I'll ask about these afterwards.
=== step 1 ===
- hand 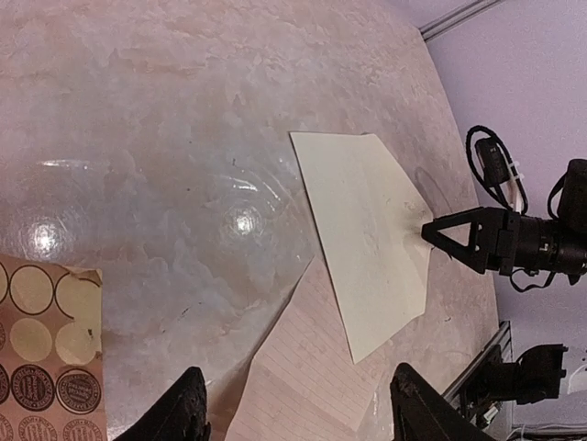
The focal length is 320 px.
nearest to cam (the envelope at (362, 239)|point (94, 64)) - Point (94, 64)
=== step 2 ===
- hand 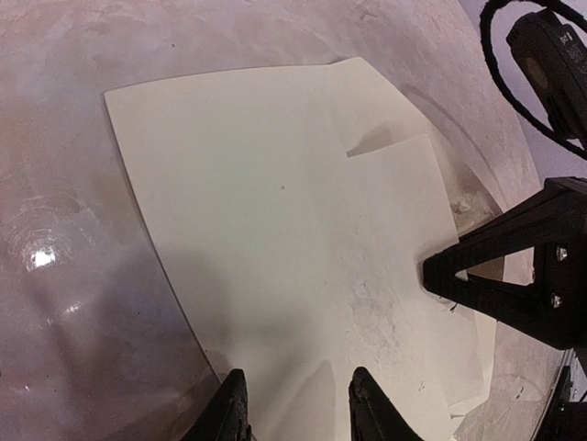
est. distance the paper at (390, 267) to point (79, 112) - 13.6 centimeters
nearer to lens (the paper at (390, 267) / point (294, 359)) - Point (294, 359)
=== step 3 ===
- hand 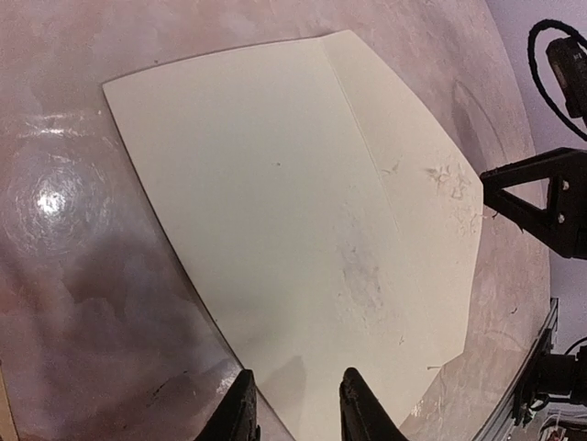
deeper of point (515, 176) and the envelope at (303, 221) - Point (515, 176)
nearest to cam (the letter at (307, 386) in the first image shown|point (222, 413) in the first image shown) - Point (222, 413) in the first image shown
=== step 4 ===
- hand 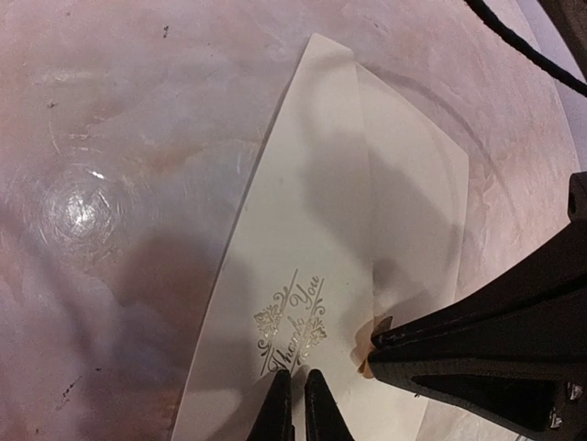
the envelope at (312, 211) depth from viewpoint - 10.9 centimeters
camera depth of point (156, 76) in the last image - 9.0 centimeters
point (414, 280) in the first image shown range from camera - 36.2 centimeters
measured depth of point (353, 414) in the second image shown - 8.6 centimeters
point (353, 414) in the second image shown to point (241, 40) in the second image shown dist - 15.1 centimeters
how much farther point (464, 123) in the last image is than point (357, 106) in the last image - 4.4 centimeters
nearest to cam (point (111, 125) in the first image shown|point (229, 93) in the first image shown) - Point (111, 125) in the first image shown
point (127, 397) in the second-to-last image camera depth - 8.8 centimeters
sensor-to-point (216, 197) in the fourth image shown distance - 9.5 centimeters
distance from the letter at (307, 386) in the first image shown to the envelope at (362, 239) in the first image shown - 15.0 centimeters
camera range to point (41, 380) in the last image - 6.3 centimeters
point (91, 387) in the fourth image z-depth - 7.0 centimeters
